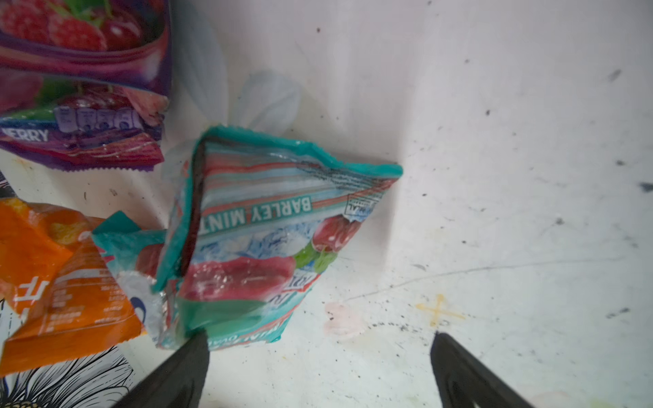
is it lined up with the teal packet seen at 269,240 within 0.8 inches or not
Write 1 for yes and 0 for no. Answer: 0
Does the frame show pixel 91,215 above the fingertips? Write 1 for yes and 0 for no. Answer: 1
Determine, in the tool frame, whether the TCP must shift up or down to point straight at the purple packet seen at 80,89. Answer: up
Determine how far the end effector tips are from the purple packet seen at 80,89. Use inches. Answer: 6.0 inches
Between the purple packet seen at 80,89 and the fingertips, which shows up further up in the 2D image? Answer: the purple packet seen at 80,89
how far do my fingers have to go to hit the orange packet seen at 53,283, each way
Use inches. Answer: 5.3 inches left, 0.3 inches up and 1.1 inches forward
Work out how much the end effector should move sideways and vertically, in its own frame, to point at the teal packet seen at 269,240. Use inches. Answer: 0.7 inches left and 1.7 inches up
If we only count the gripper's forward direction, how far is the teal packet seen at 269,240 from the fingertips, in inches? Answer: 0.3 inches
